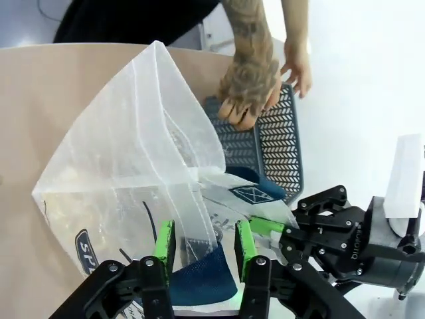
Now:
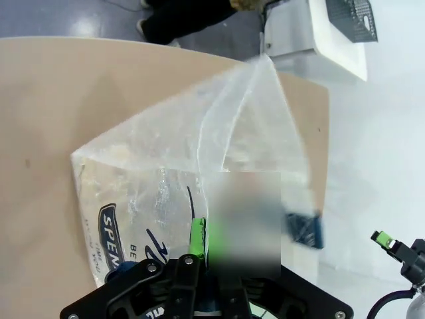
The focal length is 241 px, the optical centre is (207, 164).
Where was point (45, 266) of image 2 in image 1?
[34, 285]
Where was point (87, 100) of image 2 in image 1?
[46, 106]
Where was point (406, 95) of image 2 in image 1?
[350, 59]
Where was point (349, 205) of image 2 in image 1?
[313, 172]
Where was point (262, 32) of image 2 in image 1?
[201, 23]
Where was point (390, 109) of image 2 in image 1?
[337, 75]
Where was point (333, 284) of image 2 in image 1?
hidden
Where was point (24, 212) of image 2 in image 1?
[3, 232]
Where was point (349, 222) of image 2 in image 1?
[316, 188]
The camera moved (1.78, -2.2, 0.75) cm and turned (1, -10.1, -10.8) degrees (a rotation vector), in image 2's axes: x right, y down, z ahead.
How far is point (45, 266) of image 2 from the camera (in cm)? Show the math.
Match in image 1: (34, 285)
Lens distortion: too large to triangulate
Depth ≈ 30.3 cm
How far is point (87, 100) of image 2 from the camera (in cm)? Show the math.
Match in image 1: (46, 106)
Lens distortion: too large to triangulate
Depth ≈ 33.2 cm
